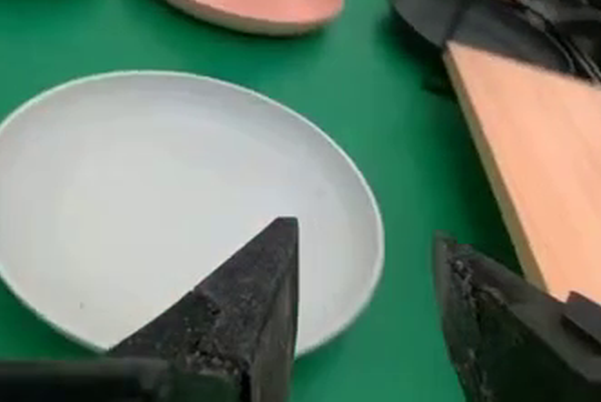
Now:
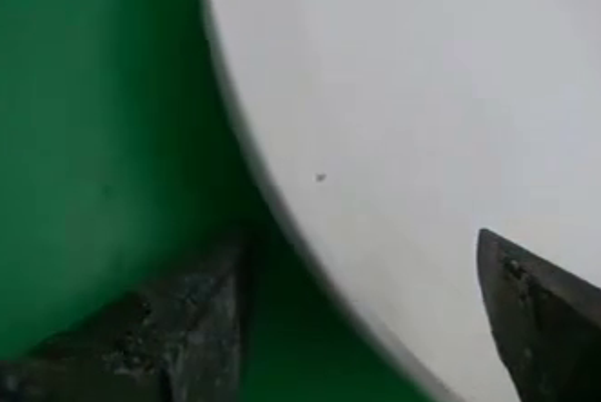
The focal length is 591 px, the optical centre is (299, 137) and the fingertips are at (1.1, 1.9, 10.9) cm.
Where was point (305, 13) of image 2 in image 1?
[69, 238]
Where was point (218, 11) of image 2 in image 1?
out of view
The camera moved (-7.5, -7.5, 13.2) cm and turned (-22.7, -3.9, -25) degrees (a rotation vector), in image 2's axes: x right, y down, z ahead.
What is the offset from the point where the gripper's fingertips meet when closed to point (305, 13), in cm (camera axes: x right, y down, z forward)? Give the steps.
Same point in image 1: (69, 238)
Lens distortion: small
Without the rotation = (69, 238) rotated by (22.7, 3.9, 25) degrees = (135, -93)
Shift in x = 135 - 305 = -170 px
Pixels from centre = 135 - 299 = -164 px
Depth = (focal length × move right - pixels from centre × move ahead) / shift = (591 × (-7.5) - (-164) × 13.2) / (-170) = (-4432.5 - (-2164.8)) / (-170) = -2267.7 / (-170) = 13.3 cm
Right of the camera = (x - centre x) × depth / focal length = (305 - 299) × 13.3 / 591 = 0.1 cm
Down from the camera = (y - centre y) × depth / focal length = (13 - 137) × 13.3 / 591 = -2.8 cm
From the fingertips = (right, down, depth) - fingertips = (0.1, -2.8, 13.3) - (1.1, 1.9, 10.9) = (-1.0, -4.7, 2.4) cm
Between the fingers? no
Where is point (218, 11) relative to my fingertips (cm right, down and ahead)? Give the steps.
Same point in image 1: out of view, so can't triangulate
Depth by eye ≈ 10.0 cm
Right of the camera = (x - centre x) × depth / focal length = (218 - 299) × 10.0 / 591 = -1.4 cm
Down from the camera = (y - centre y) × depth / focal length = (11 - 137) × 10.0 / 591 = -2.1 cm
From the fingertips = (right, down, depth) - fingertips = (-1.4, -2.1, 10.0) - (1.1, 1.9, 10.9) = (-2.5, -4.0, -0.9) cm
Between the fingers? no
